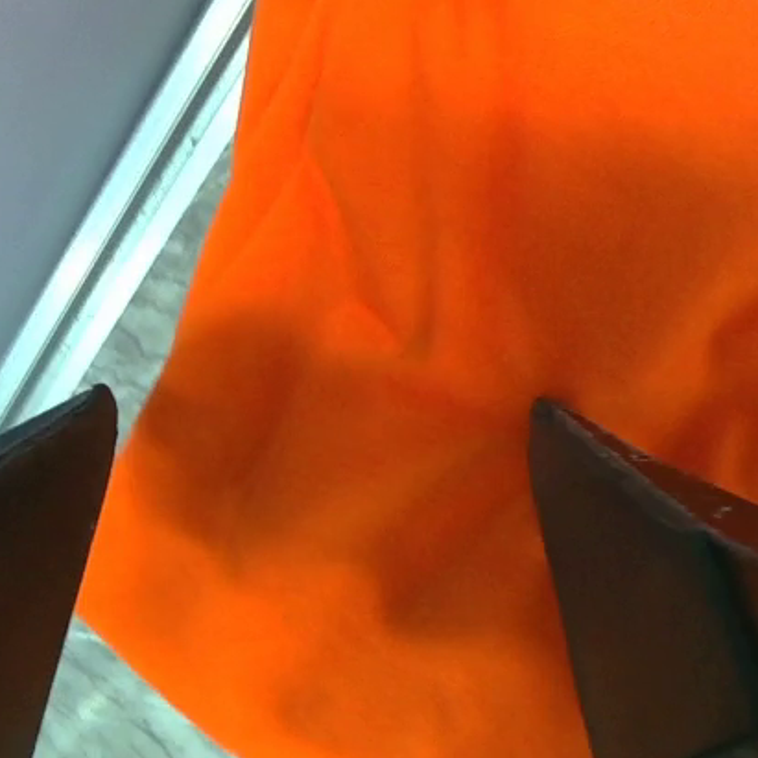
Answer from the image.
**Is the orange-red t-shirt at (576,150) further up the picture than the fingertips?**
yes

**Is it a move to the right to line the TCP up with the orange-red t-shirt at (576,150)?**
yes

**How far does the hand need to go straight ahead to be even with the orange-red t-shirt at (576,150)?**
3.3 cm

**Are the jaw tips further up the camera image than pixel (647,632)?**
yes

